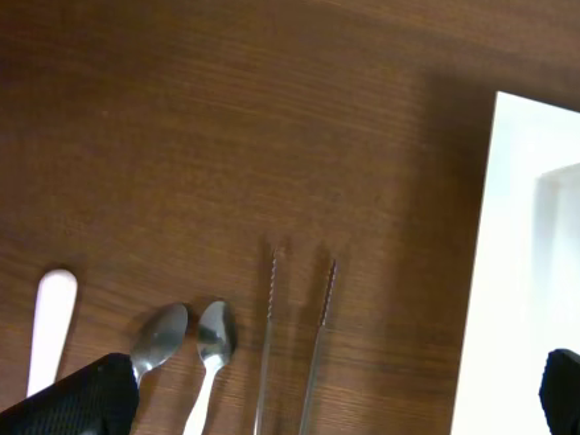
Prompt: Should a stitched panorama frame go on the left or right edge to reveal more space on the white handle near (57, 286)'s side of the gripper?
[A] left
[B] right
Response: A

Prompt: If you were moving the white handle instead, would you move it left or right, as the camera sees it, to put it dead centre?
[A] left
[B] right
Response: B

